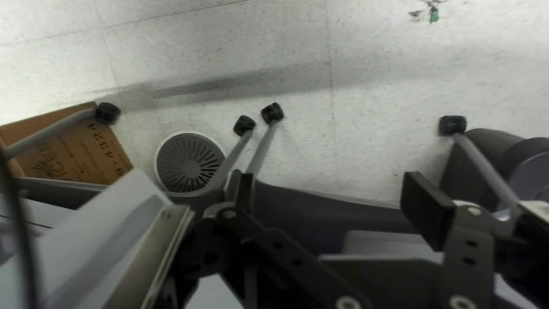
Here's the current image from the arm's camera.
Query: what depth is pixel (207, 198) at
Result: roughly 50.0 cm
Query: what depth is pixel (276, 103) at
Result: roughly 87.0 cm
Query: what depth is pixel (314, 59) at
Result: roughly 82.1 cm
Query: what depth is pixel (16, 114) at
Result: roughly 100.3 cm
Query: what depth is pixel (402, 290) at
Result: roughly 8.4 cm
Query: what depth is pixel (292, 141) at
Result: roughly 90.5 cm
